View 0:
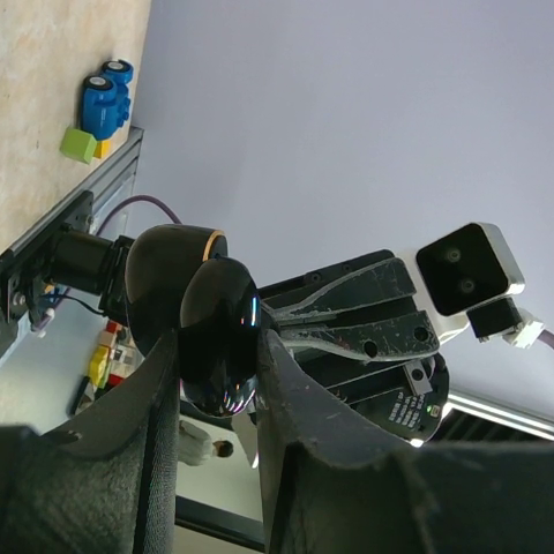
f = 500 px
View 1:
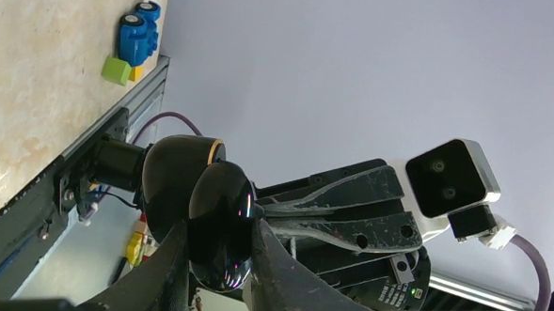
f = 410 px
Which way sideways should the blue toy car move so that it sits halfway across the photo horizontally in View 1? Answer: right
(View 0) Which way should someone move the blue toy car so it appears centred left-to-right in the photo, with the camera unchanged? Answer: right
